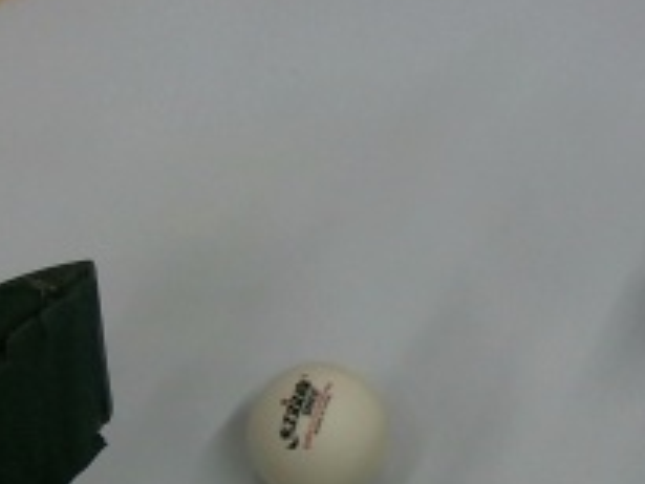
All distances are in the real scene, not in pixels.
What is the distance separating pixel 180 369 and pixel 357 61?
0.545ft

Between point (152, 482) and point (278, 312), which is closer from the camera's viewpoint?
point (152, 482)

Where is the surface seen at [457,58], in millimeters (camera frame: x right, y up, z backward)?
(65, 87, -321)

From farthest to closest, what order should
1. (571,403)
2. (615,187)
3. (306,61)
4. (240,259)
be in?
(306,61) > (615,187) > (240,259) > (571,403)

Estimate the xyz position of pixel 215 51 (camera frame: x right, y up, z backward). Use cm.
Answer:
(-4.7, 8.6, -31.4)

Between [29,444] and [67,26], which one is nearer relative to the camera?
[29,444]

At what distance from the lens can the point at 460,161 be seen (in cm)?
28.6

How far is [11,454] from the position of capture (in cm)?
7.2

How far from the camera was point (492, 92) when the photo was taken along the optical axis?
31.0 cm

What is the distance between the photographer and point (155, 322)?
0.776 feet

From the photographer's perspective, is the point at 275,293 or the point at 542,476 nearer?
the point at 542,476

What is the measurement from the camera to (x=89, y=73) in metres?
0.301

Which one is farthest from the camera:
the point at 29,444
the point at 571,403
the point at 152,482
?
the point at 571,403

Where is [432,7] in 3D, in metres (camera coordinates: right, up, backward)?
(0.056, 0.117, -0.341)

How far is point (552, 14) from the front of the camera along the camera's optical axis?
1.130ft

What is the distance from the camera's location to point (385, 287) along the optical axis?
249 mm

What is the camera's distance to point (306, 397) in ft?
0.603

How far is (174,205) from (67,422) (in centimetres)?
18.8

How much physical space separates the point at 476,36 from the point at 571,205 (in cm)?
10.6

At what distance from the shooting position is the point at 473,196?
0.275 meters

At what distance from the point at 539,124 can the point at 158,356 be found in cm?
19.0

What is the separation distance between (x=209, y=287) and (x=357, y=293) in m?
0.053

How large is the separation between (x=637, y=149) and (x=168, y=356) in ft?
0.712
